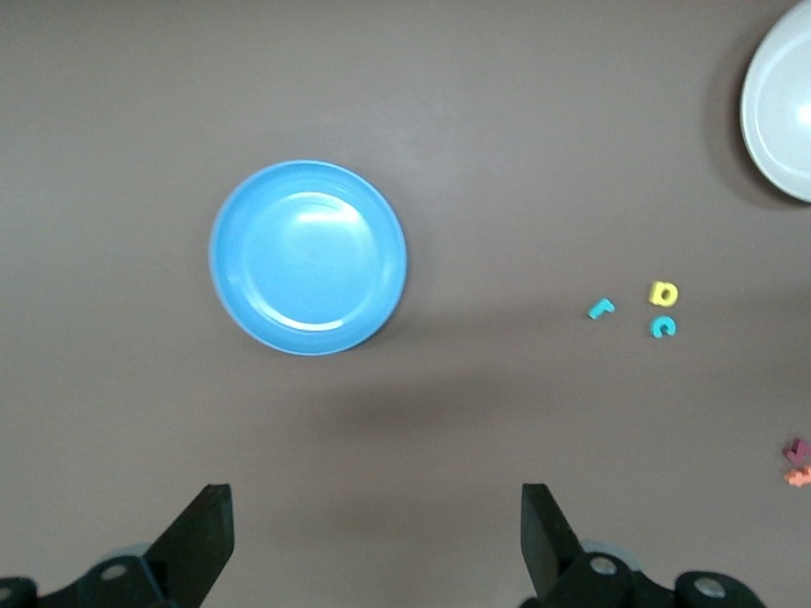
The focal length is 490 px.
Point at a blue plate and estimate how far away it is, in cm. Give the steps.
Location: (308, 256)
Endpoints: (209, 258), (406, 258)
Span in pixels = 406 - 209 = 197 px
Physical span ≈ 20.0 cm
Depth = focal length * physical span / span in pixels = 490 * 20.0 / 197 = 49.7 cm
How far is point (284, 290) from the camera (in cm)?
52.1
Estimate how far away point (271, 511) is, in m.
0.568
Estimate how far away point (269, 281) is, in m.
0.519
